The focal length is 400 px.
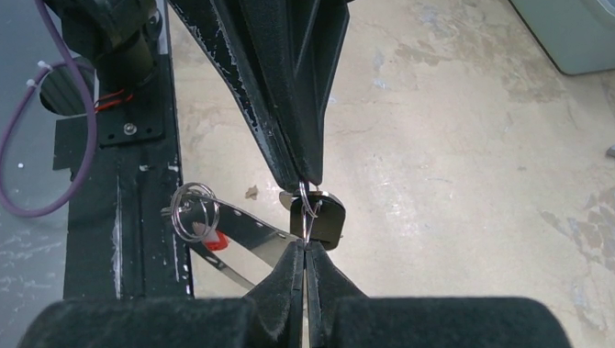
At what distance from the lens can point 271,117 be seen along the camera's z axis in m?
0.13

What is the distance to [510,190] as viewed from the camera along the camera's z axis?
431 millimetres

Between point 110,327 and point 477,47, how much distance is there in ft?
1.93

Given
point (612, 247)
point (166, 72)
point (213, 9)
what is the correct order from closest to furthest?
point (213, 9)
point (612, 247)
point (166, 72)

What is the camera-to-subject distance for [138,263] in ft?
1.24

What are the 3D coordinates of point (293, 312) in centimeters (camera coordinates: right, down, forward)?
(-0.3, 2.8, 8.2)

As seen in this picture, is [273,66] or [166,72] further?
[166,72]

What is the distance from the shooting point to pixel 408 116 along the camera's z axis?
0.47m

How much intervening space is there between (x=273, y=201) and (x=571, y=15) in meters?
0.42

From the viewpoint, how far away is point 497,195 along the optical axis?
428 millimetres

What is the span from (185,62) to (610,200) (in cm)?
52.0

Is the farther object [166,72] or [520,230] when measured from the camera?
[166,72]

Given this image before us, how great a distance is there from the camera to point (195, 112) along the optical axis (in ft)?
1.53

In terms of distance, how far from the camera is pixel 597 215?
420mm

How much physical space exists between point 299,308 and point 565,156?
1.577 ft

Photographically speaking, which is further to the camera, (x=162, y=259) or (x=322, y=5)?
(x=162, y=259)

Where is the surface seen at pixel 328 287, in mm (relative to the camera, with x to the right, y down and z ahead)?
(5, 27, 94)

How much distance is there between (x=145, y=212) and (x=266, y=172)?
0.425ft

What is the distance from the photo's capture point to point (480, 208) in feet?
1.38

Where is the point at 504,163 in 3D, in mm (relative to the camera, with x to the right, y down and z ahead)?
(223, -12, 447)

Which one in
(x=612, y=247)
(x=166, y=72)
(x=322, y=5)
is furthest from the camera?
(x=166, y=72)

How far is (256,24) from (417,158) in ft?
1.17

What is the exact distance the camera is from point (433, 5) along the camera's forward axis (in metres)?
0.57
